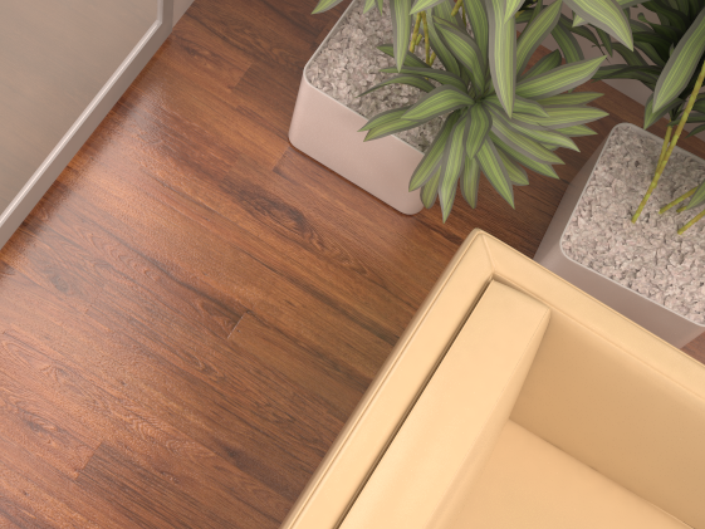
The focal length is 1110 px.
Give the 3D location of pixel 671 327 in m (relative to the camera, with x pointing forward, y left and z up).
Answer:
(2.81, -0.78, -0.16)

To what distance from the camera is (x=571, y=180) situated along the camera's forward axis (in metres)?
3.22

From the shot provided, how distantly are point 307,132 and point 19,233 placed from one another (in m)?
0.80

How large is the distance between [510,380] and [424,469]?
0.78 ft

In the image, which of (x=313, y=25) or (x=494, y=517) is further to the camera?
(x=313, y=25)

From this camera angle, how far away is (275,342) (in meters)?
2.87

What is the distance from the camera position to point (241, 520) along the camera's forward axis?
2.67 m

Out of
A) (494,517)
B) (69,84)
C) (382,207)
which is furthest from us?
(382,207)

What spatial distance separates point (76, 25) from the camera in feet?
8.34

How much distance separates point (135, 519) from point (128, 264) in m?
0.68

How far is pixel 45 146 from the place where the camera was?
2.75 meters

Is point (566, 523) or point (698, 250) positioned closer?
point (566, 523)

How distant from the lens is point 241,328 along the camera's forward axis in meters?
2.87

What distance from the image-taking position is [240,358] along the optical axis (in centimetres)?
283

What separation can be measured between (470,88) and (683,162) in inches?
24.2

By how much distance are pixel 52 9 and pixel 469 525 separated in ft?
4.62

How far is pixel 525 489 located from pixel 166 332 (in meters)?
1.00

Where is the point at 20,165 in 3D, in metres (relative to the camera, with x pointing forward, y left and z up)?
(2.66, 0.80, 0.24)

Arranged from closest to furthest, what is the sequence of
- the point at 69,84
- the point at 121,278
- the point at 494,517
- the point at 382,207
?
the point at 494,517, the point at 69,84, the point at 121,278, the point at 382,207

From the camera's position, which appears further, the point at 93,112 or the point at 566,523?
the point at 93,112

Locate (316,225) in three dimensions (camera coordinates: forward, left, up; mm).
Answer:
(3022, 99, 103)

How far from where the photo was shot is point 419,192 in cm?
296

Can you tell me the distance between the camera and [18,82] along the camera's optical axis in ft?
7.92
